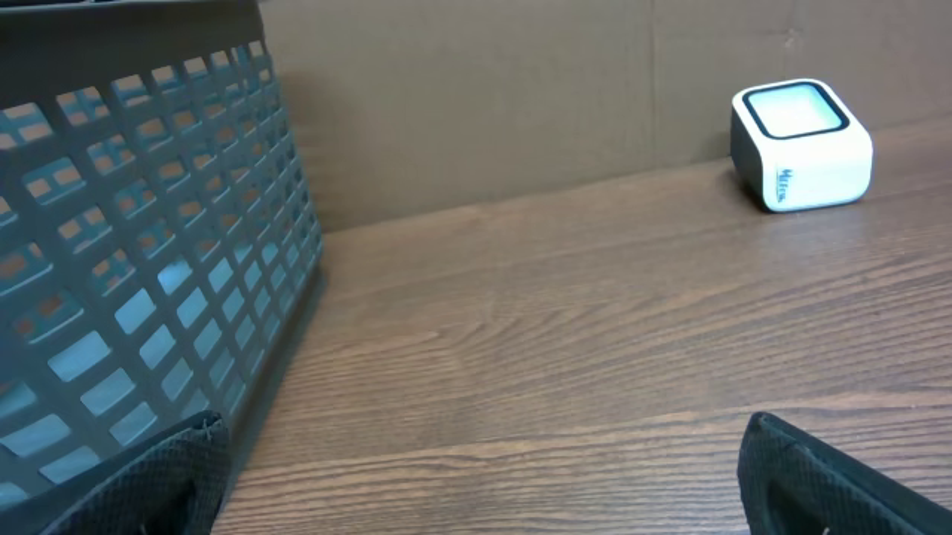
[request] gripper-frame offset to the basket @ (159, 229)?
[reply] It's 6.9 in left, 1.0 in down and 6.9 in forward.
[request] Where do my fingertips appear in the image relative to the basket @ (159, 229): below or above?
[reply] The fingertips appear below the basket @ (159, 229) in the image.
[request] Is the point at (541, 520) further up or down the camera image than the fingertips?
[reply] In the camera image, the point at (541, 520) appears further down.
